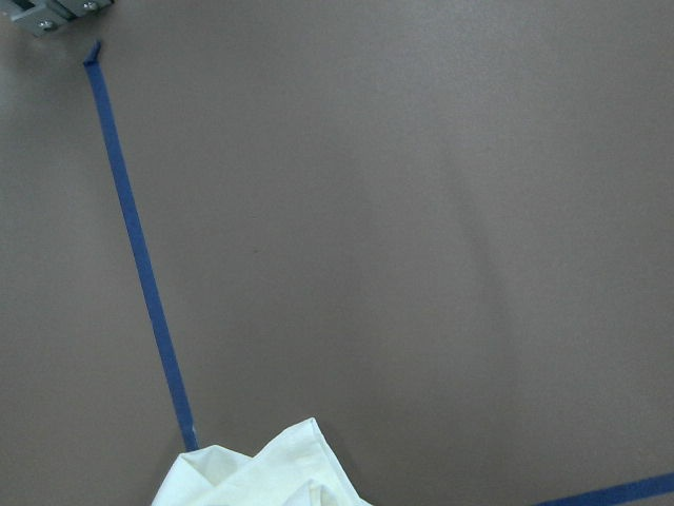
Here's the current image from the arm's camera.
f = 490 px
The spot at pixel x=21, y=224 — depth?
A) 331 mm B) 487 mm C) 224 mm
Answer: A
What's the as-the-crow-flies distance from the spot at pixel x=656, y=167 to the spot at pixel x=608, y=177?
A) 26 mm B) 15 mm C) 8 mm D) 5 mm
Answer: A
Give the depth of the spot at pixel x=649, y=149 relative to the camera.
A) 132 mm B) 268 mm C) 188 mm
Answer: B
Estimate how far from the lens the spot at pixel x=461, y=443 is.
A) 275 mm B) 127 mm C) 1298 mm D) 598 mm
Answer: A
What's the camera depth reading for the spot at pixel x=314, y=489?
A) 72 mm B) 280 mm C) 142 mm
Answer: B
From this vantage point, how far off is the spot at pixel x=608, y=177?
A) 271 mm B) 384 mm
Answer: A
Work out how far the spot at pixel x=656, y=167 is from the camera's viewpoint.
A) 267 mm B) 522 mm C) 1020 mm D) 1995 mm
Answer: A
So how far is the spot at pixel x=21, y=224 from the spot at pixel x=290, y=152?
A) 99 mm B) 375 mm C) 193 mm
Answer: C
